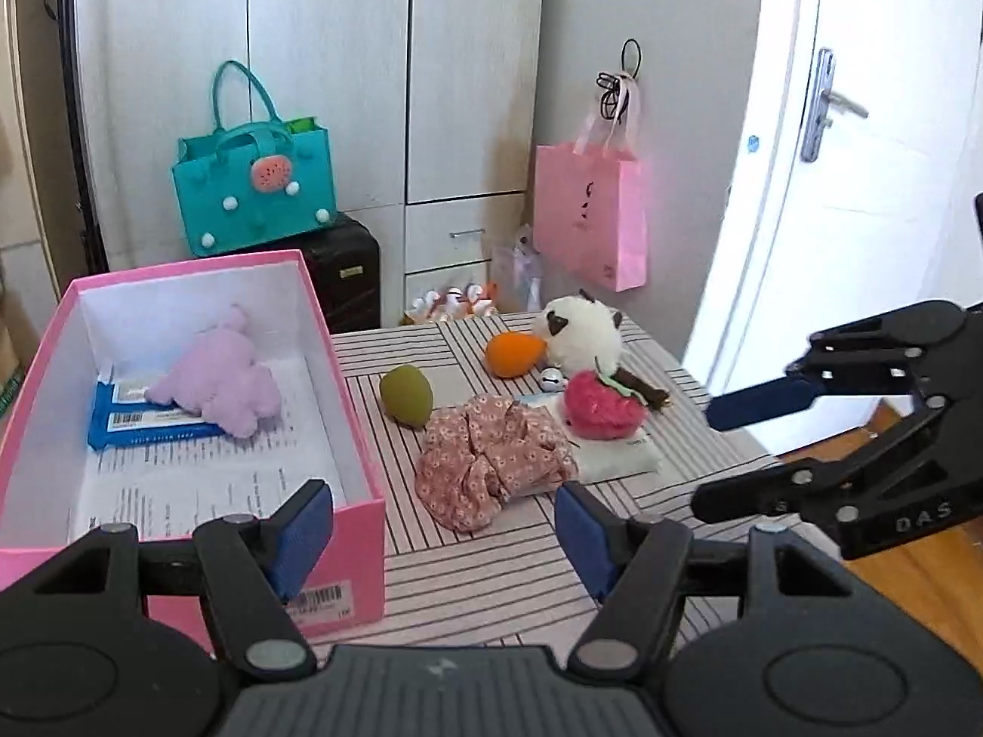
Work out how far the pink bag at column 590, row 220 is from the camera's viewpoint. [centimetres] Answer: 106
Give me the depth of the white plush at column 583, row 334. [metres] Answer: 0.46
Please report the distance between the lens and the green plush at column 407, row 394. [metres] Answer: 0.42
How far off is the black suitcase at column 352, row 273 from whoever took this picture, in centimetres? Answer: 106
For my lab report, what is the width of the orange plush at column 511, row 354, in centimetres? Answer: 5
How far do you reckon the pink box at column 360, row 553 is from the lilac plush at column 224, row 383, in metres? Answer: 0.20
